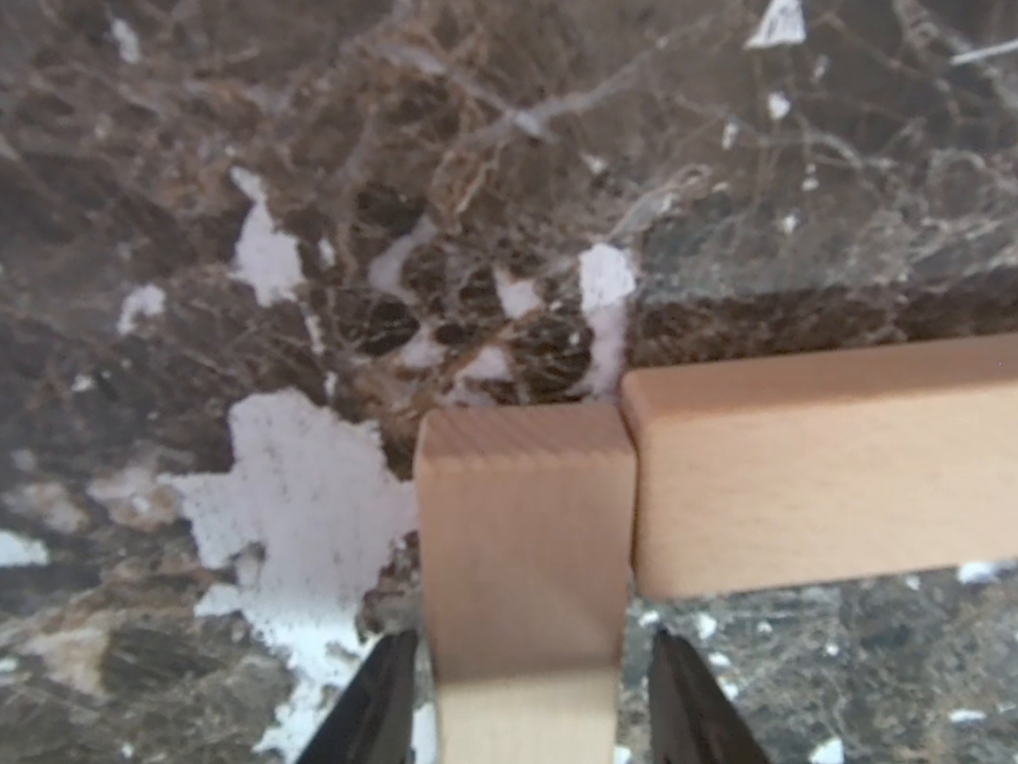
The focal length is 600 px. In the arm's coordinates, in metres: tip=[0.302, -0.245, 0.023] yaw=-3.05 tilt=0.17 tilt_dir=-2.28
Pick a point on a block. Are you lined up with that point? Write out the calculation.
Block: pixel (935, 454)
Spot straight below the gripper: (534, 670)
Offset right in the picture ≈ 0.056 m
Offset up in the picture ≈ 0.036 m
Picture right, in the arm's axes = (cos(yaw), sin(yaw)) = (cos(-3.05), sin(-3.05)) = (-0.996, -0.091)
Picture up, in the arm's axes = (-sin(yaw), cos(yaw)) = (0.091, -0.996)
Move = offset right * picture right + offset up * picture up = 0.056 * (-0.996, -0.091) + 0.036 * (0.091, -0.996) = (-0.052, -0.041) m
Goal = tip + move = (0.302, -0.245) + (-0.052, -0.041) = (0.250, -0.286) m
Length of the move = sqrt((-0.052)^2 + (-0.041)^2) = 0.066 m
Lined up (within 0.02 m)? 0.066 >= 0.02, so no
